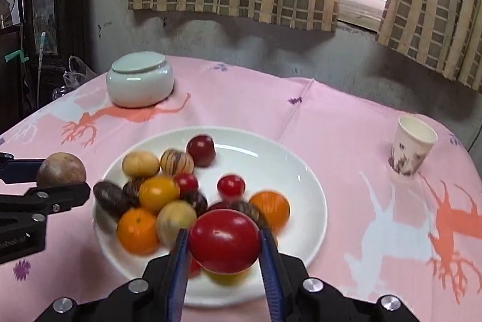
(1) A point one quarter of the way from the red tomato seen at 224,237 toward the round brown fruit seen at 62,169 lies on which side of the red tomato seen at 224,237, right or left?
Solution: Left.
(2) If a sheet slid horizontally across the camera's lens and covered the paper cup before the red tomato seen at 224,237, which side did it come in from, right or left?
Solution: Right.
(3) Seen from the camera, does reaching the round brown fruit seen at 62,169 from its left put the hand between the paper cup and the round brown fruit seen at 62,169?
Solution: No.
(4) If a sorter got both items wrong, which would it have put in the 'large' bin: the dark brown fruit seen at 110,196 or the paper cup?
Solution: The dark brown fruit.
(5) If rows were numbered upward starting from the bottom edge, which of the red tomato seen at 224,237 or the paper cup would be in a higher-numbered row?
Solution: The paper cup.
